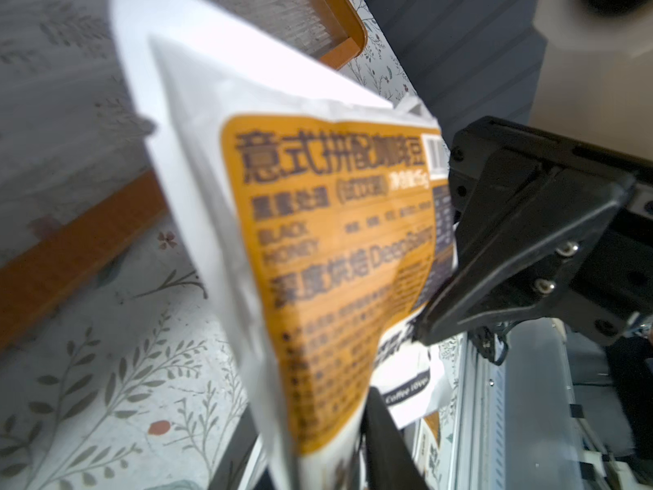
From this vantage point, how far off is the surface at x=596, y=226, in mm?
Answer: Around 93mm.
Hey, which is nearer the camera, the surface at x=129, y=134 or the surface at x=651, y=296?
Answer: The surface at x=651, y=296.
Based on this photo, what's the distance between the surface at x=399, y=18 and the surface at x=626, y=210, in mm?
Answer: Around 591mm.
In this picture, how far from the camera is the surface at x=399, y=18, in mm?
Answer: Around 533mm.
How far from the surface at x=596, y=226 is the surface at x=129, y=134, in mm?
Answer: Around 234mm.
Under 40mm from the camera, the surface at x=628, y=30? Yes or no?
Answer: No.
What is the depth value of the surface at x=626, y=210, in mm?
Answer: Around 103mm.
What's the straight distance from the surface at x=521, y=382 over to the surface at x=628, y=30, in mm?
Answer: Around 569mm.
